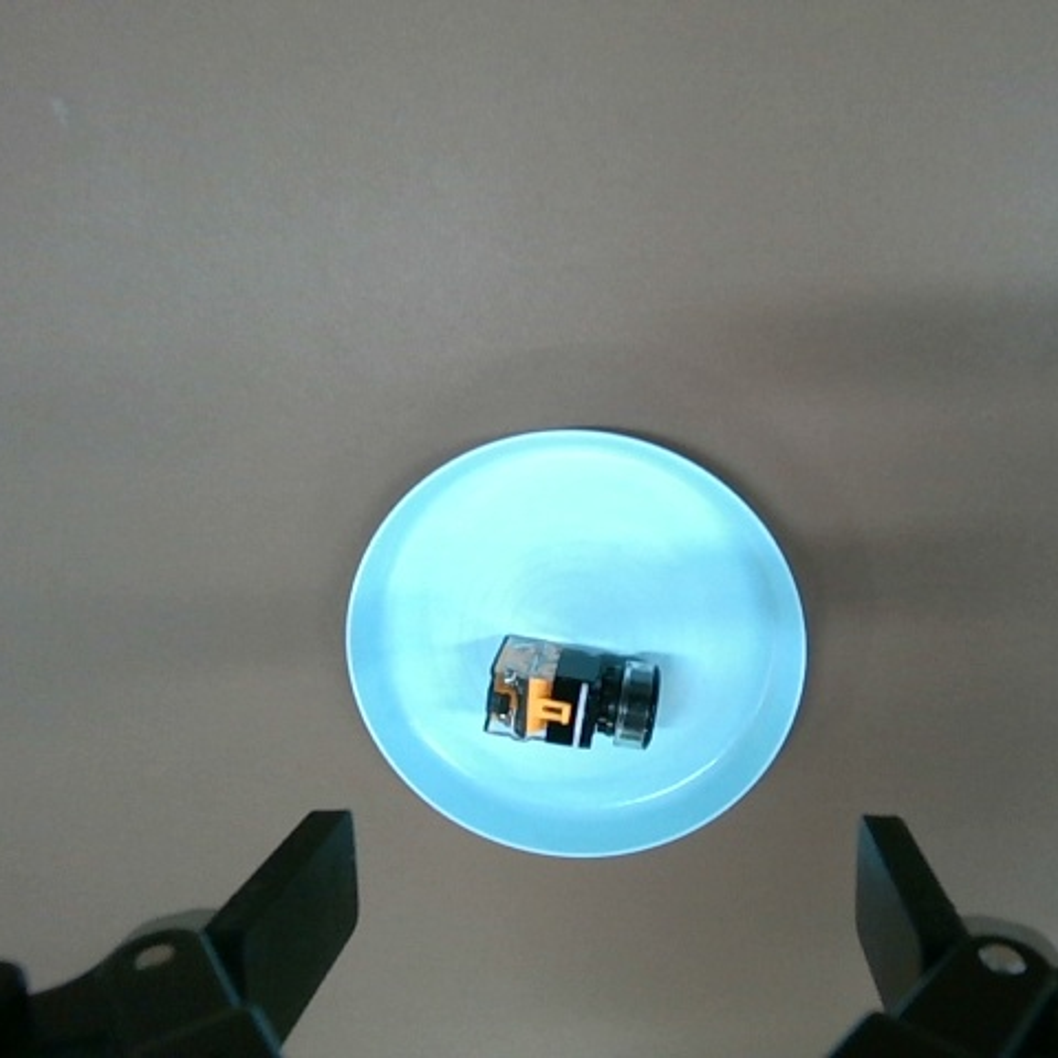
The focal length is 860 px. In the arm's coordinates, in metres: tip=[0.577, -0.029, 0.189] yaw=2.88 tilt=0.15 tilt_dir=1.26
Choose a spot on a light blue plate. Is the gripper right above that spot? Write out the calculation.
Light blue plate: at (587, 538)
Going straight down, the gripper lands at: (637, 580)
Offset right in the picture ≈ -0.019 m
Offset up in the picture ≈ 0.018 m
Picture right, in the arm's axes = (cos(yaw), sin(yaw)) = (cos(2.88), sin(2.88)) = (-0.966, 0.259)
Picture up, in the arm's axes = (-sin(yaw), cos(yaw)) = (-0.259, -0.966)
Move = offset right * picture right + offset up * picture up = -0.019 * (-0.966, 0.259) + 0.018 * (-0.259, -0.966) = (0.014, -0.022) m
Target = tip + move = (0.577, -0.029) + (0.014, -0.022) = (0.591, -0.051) m
Distance to move = sqrt(0.014^2 + (-0.022)^2) = 0.026 m
Lined up (within 0.02 m)? 0.026 >= 0.02, so no
